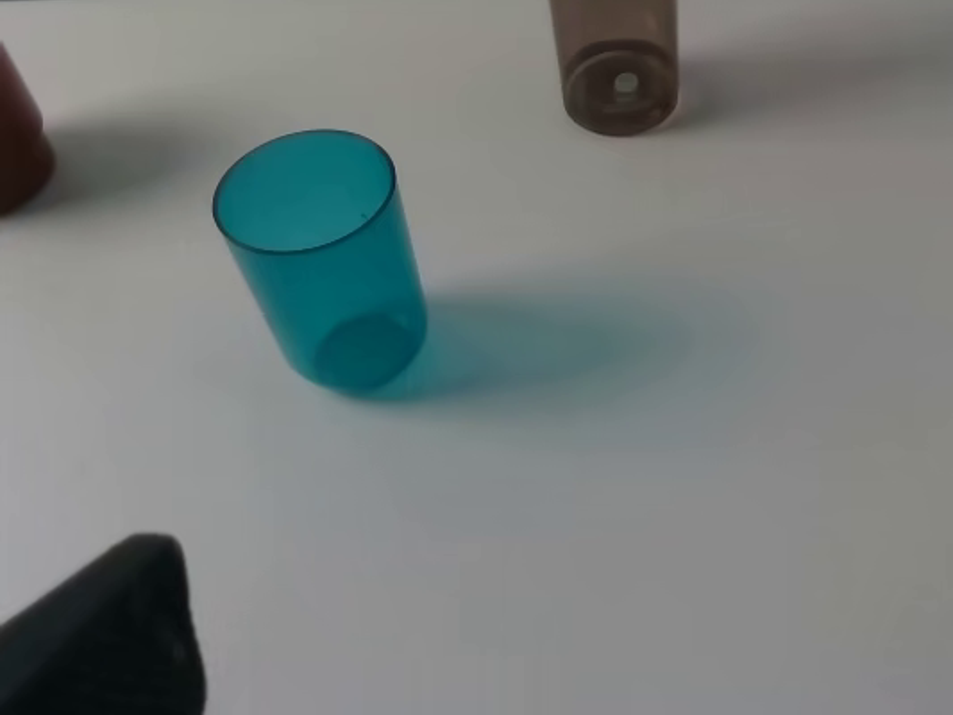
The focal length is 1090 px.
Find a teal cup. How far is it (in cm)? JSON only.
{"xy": [324, 260], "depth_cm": 39.2}
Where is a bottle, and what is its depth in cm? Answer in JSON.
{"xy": [608, 2], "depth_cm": 49.5}
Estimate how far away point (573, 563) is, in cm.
39.0
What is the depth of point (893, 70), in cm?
56.3
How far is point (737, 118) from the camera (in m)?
0.55
